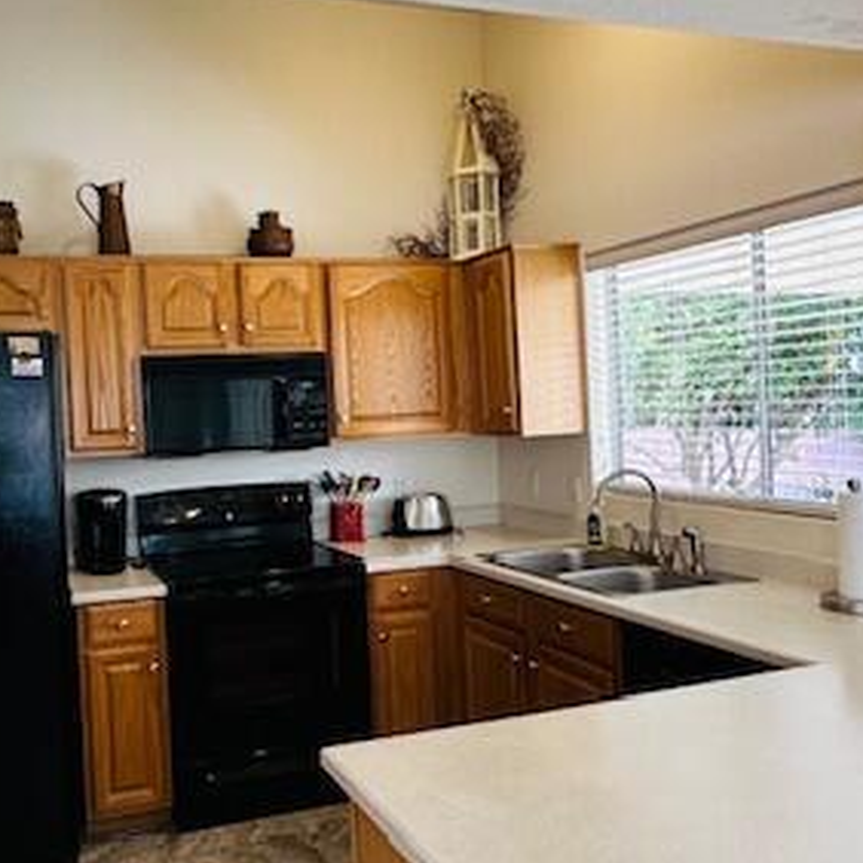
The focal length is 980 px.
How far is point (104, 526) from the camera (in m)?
3.682
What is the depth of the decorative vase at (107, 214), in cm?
375.8
